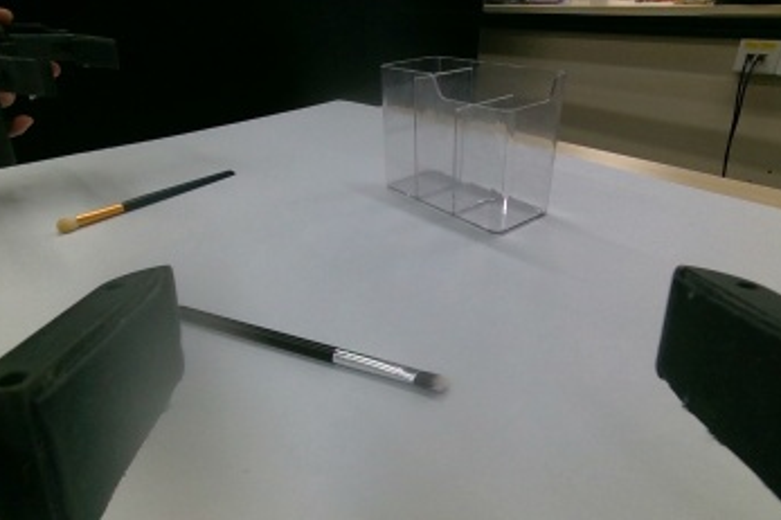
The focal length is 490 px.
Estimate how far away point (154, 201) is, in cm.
41.1
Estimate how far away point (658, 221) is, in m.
0.338
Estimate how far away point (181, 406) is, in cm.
21.1
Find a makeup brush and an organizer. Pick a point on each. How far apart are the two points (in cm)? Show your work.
Makeup brush: pixel (79, 221), depth ≈ 37.1 cm
Organizer: pixel (471, 109), depth ≈ 31.1 cm
Gap in the image plane ≈ 29.4 cm
Depth gap = 37.1 - 31.1 = 6.0 cm
Straight-line distance = √(gap in the image plane² + depth gap²) = √(29.4² + 6.0²) = 30.0 cm
